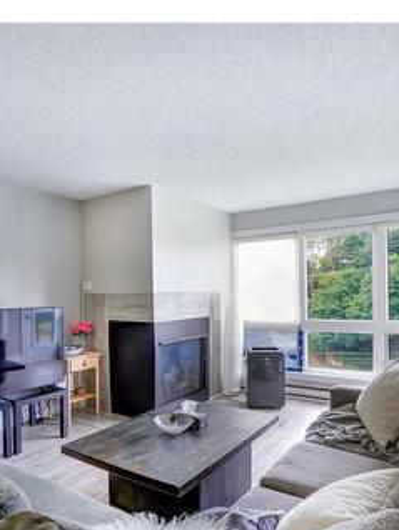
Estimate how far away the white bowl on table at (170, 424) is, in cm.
222.1
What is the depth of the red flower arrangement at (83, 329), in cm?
409.8
